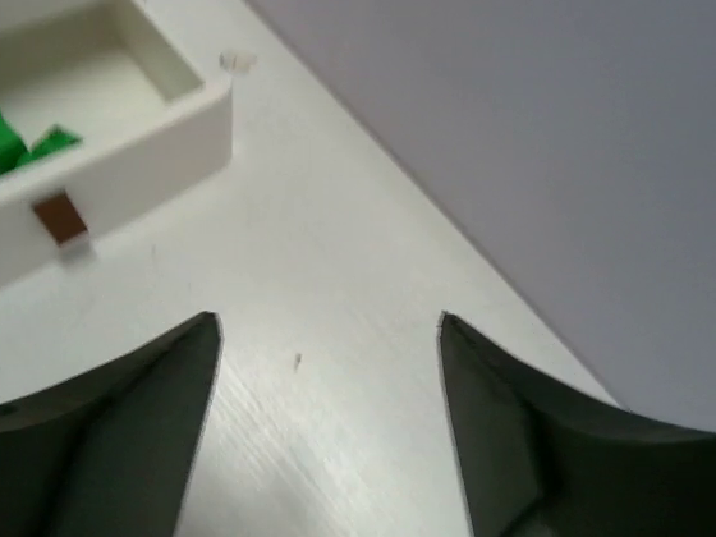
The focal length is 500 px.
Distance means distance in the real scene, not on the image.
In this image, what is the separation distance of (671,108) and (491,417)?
21.4 centimetres

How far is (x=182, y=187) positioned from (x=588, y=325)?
0.308 metres

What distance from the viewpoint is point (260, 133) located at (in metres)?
0.400

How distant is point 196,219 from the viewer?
357mm

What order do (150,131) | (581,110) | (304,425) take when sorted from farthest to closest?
(304,425)
(150,131)
(581,110)

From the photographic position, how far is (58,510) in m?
0.066

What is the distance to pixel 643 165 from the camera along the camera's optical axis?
10.33 inches

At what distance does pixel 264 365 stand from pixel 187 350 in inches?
8.31

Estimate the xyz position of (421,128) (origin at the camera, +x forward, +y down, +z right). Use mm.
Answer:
(378, -105, 48)

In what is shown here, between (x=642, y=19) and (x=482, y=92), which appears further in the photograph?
(x=482, y=92)

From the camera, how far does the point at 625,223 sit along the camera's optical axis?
0.289 meters

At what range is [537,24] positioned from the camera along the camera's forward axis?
265 millimetres

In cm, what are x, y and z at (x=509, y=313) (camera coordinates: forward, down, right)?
(38.0, 3.4, 11.5)

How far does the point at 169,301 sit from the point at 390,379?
156 mm

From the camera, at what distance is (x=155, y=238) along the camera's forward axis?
34.4 centimetres

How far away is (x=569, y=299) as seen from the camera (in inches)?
14.01

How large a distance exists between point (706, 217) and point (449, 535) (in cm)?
23.0

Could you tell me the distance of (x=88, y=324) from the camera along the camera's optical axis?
0.310m

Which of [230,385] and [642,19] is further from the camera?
[230,385]

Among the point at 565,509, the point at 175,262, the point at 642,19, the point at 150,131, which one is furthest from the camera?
the point at 175,262

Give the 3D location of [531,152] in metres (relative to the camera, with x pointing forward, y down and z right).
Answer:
(0.313, -0.072, 0.108)

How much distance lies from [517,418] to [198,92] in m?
0.292

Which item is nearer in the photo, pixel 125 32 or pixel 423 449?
pixel 423 449
